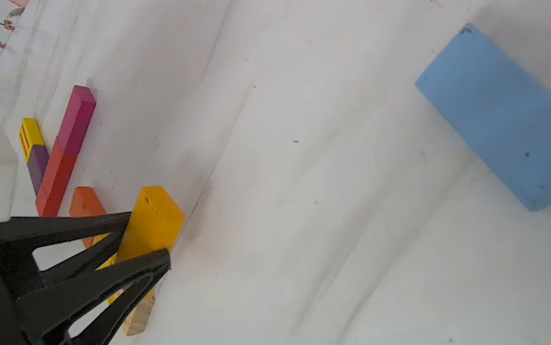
* **distance between the surface at 538,85 and the surface at 97,32:** 40.7cm
* **the surface at 97,32 camera depth:** 41.3cm
* **the surface at 538,85 camera range:** 12.7cm
* **measured depth of the surface at 282,245:** 22.3cm
* **the surface at 394,255 camera range:** 17.7cm
